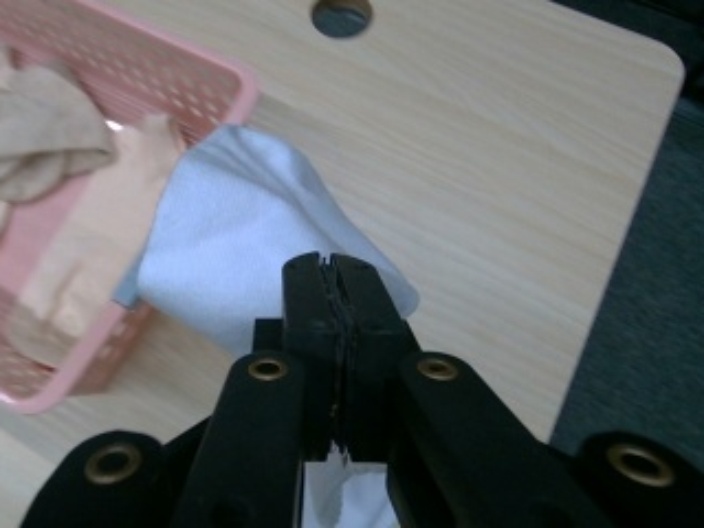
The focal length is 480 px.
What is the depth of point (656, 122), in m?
0.341
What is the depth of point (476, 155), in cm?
33.8
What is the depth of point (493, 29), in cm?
36.6
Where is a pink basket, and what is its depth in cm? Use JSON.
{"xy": [146, 73], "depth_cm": 31.8}
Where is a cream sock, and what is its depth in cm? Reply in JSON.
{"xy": [97, 245], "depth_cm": 32.0}
